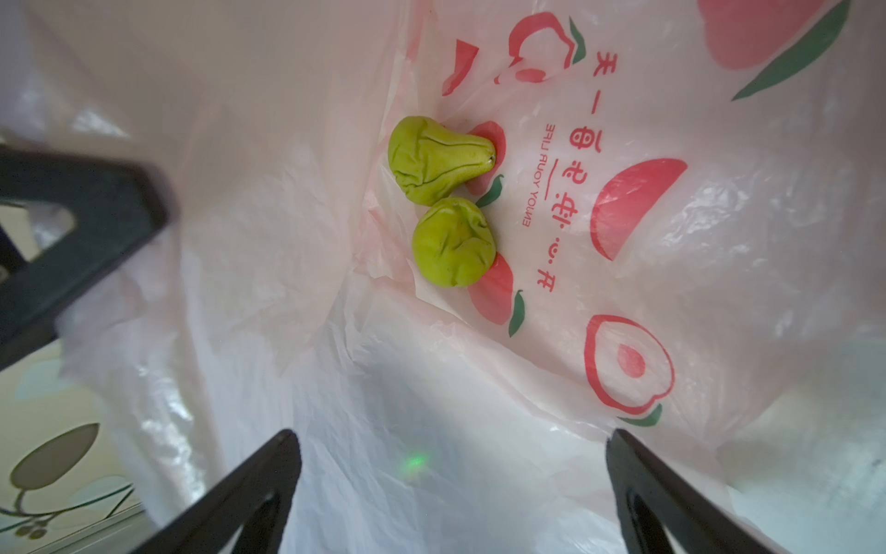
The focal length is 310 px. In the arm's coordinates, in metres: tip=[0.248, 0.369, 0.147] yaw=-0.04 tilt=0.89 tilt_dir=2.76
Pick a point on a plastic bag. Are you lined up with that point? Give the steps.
Plastic bag: at (629, 351)
Spot straight below the gripper: (627, 333)
Error right in the picture: about 0.002 m
Error up in the picture: about -0.010 m
Picture right, in the arm's axes = (cos(yaw), sin(yaw)) = (cos(-0.04), sin(-0.04)) = (0.999, -0.040)
Picture up, in the arm's axes = (-sin(yaw), cos(yaw)) = (0.040, 0.999)
Move = error right * picture right + error up * picture up = 0.002 * (0.999, -0.040) + (-0.010) * (0.040, 0.999) = (0.002, -0.010) m
Goal = tip + move = (0.248, 0.369) + (0.002, -0.010) = (0.250, 0.359) m
Distance to move = sqrt(0.002^2 + (-0.010)^2) = 0.010 m
Lined up (within 0.02 m)? 0.010 < 0.02, so yes
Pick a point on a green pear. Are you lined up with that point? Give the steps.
Green pear: at (435, 158)
Spot straight below the gripper: (627, 333)
Error right in the picture: about -0.127 m
Error up in the picture: about 0.101 m
Picture right, in the arm's axes = (cos(yaw), sin(yaw)) = (cos(-0.04), sin(-0.04)) = (0.999, -0.040)
Picture up, in the arm's axes = (-sin(yaw), cos(yaw)) = (0.040, 0.999)
Move = error right * picture right + error up * picture up = -0.127 * (0.999, -0.040) + 0.101 * (0.040, 0.999) = (-0.123, 0.106) m
Goal = tip + move = (0.248, 0.369) + (-0.123, 0.106) = (0.125, 0.475) m
Distance to move = sqrt((-0.123)^2 + 0.106^2) = 0.162 m
Lined up (within 0.02 m)? 0.162 >= 0.02, so no
